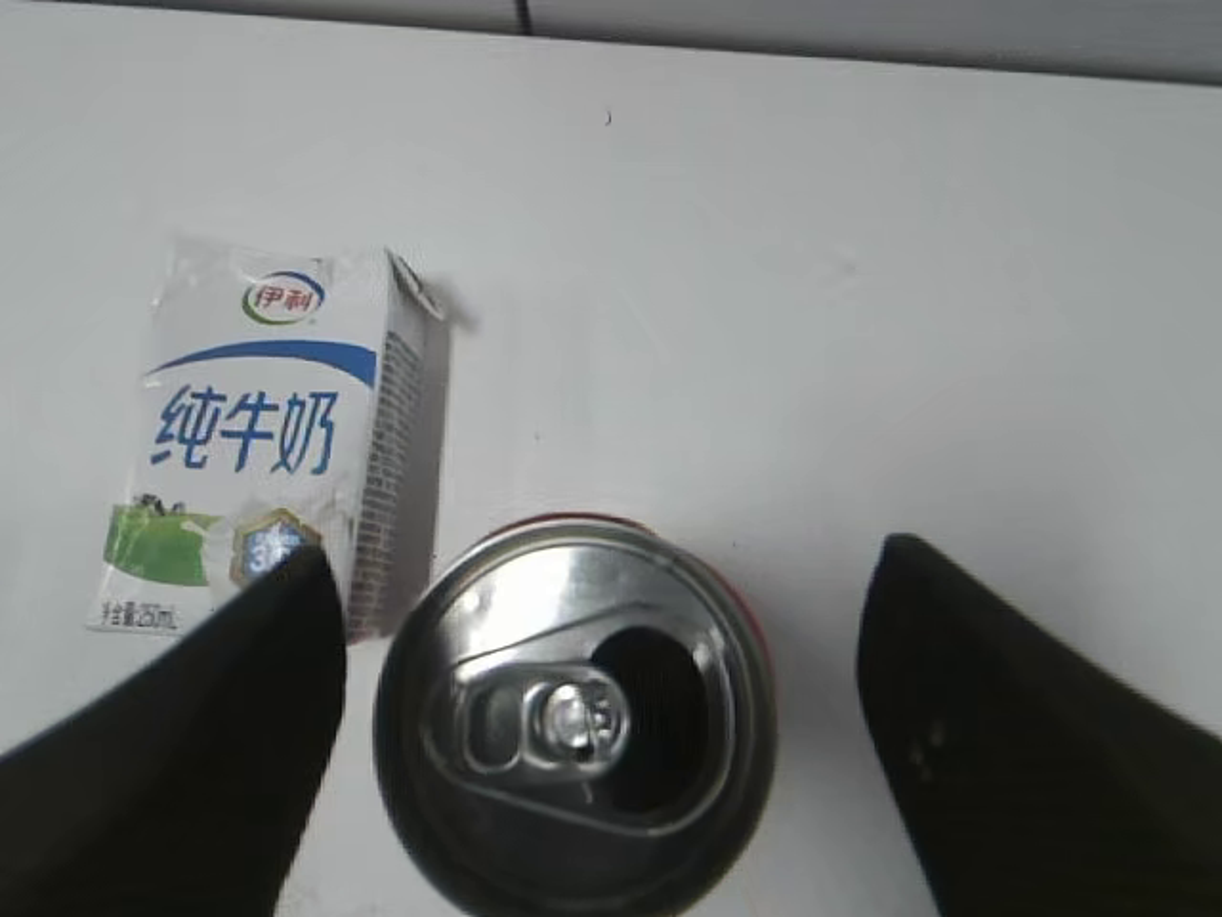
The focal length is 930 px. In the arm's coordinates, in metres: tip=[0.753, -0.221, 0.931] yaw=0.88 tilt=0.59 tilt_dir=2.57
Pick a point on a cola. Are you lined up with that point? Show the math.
Cola: pixel (575, 726)
Spot straight below the gripper: (608, 618)
Offset right in the image ≈ -0.004 m
Offset up in the image ≈ -0.014 m
Image right, in the arm's axes = (cos(yaw), sin(yaw)) = (cos(0.88), sin(0.88)) = (0.637, 0.771)
Image up, in the arm's axes = (-sin(yaw), cos(yaw)) = (-0.771, 0.637)
Move = offset right × image right + offset up × image up = -0.004 × (0.637, 0.771) + (-0.014) × (-0.771, 0.637) = (0.008, -0.012) m
Goal = tip + move = (0.753, -0.221) + (0.008, -0.012) = (0.761, -0.233) m
Length of the move = √(0.008² + (-0.012)²) = 0.014 m
Lined up (within 0.02 m)? 0.014 < 0.02, so yes
